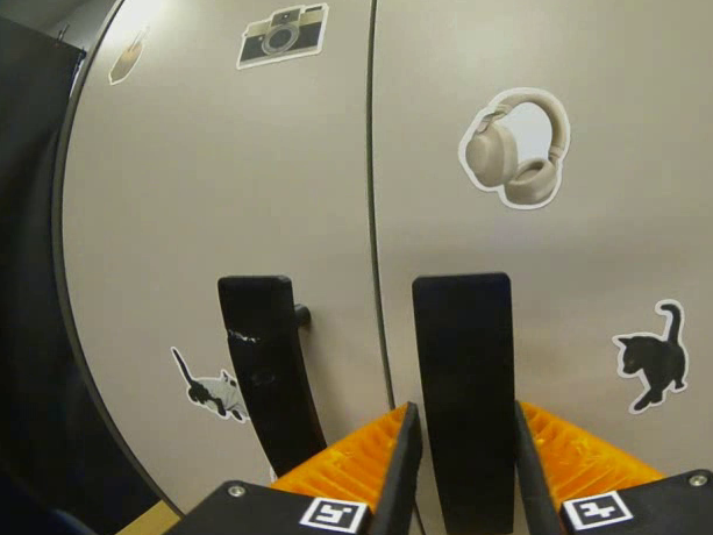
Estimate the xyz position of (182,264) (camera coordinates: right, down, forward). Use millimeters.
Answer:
(-98, 0, 191)

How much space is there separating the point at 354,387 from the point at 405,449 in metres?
0.051

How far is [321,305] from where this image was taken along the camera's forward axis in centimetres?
16.5

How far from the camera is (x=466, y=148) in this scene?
139mm

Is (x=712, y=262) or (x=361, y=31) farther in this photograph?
(x=361, y=31)

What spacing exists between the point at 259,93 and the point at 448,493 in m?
0.225

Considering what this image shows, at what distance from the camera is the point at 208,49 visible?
0.178 metres

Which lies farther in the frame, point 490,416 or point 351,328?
point 351,328

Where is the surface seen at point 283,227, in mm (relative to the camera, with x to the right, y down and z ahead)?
(-34, -20, 168)

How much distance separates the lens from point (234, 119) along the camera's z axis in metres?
0.174

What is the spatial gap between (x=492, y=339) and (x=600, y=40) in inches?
6.30

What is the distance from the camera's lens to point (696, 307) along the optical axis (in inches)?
4.43

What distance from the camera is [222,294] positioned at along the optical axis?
0.423ft

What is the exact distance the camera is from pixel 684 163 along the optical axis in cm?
10.8

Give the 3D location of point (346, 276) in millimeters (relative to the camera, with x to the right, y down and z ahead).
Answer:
(-5, 4, 160)

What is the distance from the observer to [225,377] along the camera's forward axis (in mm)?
190

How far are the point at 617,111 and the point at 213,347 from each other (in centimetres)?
23.7

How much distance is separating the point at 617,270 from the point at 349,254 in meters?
0.113

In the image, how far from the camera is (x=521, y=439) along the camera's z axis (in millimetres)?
108

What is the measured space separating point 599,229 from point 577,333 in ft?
0.166

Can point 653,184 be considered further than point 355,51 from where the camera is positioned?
No
